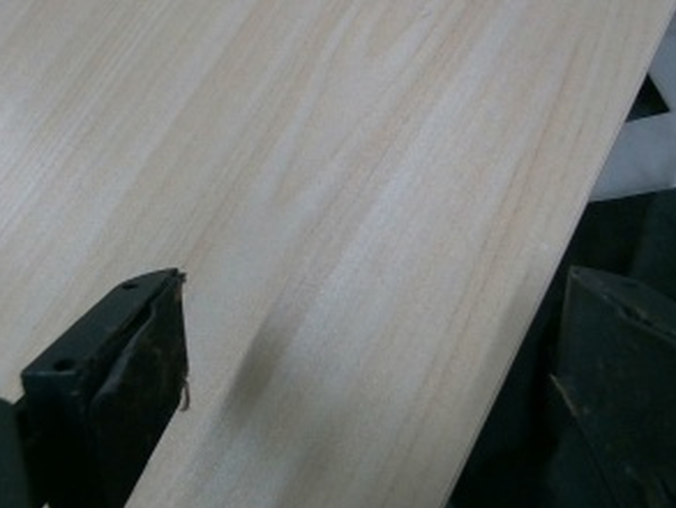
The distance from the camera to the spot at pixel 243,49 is 14.7 centimetres.
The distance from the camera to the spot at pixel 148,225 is 13.4 centimetres.
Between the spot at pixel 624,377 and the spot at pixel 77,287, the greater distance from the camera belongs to the spot at pixel 77,287.
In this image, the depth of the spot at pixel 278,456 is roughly 10.8 centimetres.
